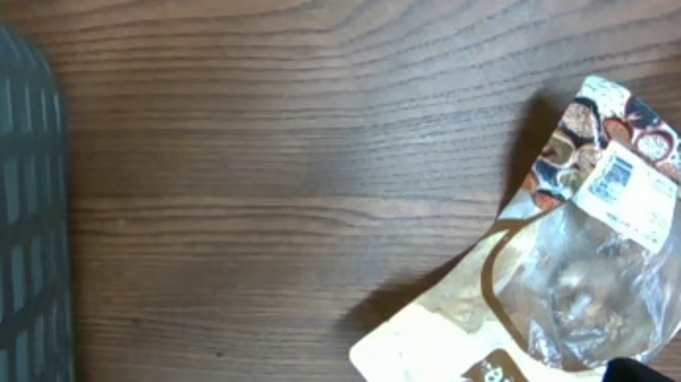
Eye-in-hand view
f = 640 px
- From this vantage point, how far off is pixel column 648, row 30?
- 37 centimetres
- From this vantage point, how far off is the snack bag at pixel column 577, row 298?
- 35 centimetres
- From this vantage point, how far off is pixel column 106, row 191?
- 37 centimetres
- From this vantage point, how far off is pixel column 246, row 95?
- 37 centimetres
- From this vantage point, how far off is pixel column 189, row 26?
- 36 centimetres
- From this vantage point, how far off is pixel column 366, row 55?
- 37 centimetres
